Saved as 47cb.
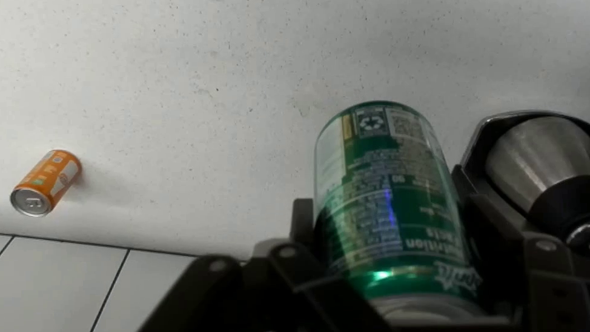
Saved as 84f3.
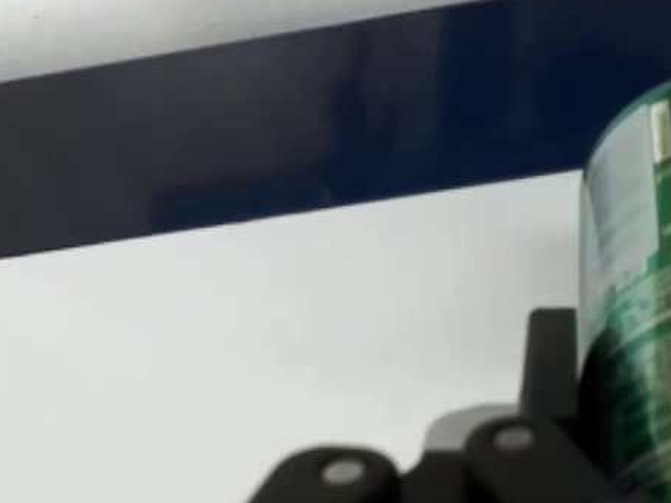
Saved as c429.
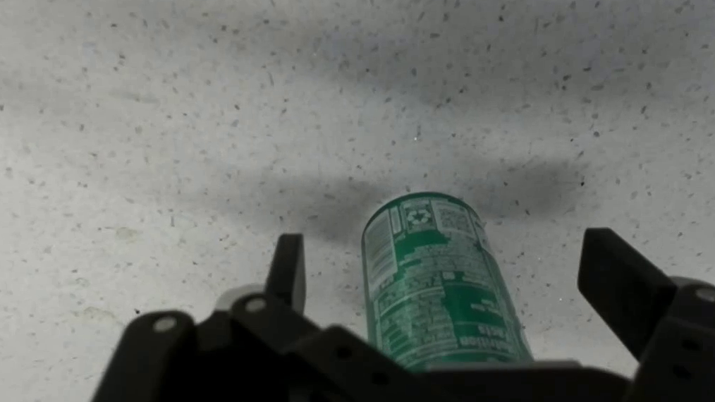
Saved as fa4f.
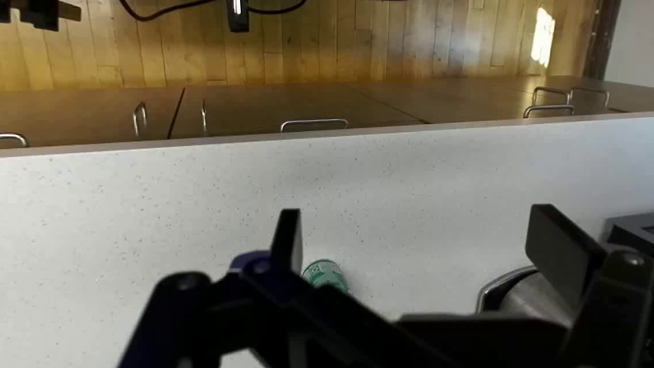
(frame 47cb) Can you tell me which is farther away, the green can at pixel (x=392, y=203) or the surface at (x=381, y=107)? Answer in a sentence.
My answer is the surface at (x=381, y=107).
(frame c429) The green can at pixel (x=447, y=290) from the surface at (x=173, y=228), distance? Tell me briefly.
Roughly 12.5 centimeters in a straight line.
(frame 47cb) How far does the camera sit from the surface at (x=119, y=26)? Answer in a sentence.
It's 59.1 centimeters away.
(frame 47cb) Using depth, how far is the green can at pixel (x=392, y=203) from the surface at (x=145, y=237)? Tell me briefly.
Just about 73.6 centimeters.
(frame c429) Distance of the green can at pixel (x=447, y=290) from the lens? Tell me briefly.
About 17.4 centimeters from the camera.
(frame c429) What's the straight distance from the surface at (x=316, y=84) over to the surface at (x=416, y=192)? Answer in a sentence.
It's about 6.4 centimeters.
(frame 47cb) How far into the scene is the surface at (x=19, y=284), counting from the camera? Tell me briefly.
Maybe 70.5 centimeters.
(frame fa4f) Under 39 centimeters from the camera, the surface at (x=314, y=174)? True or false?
false
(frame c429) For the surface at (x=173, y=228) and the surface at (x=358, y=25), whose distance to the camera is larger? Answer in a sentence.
The surface at (x=173, y=228) sits farther back.
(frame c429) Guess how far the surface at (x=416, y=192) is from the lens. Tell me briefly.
About 22.0 centimeters from the camera.
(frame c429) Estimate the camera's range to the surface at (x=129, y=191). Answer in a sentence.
I'd estimate 21.5 centimeters.
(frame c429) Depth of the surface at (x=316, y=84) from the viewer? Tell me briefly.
Estimated at 19.0 centimeters.
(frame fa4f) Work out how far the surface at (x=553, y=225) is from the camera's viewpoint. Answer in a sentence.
It's 14.0 centimeters away.
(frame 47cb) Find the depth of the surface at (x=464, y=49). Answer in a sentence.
It's roughly 58.9 centimeters from the lens.
